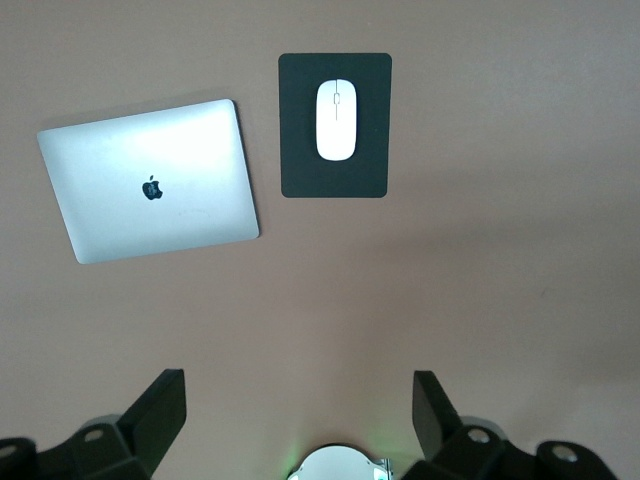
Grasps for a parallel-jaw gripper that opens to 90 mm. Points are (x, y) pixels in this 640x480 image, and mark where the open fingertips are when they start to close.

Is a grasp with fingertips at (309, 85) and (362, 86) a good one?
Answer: No

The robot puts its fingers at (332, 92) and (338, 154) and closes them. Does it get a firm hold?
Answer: No

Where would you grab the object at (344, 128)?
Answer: [[309, 121], [361, 121]]

